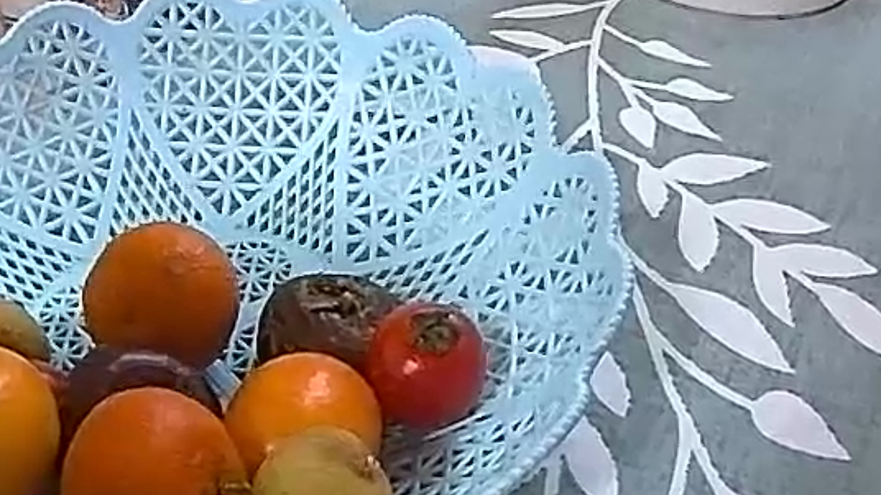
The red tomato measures 2.7 cm across.
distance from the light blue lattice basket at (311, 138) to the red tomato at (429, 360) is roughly 11.3 cm
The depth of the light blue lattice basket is 31.0 cm.
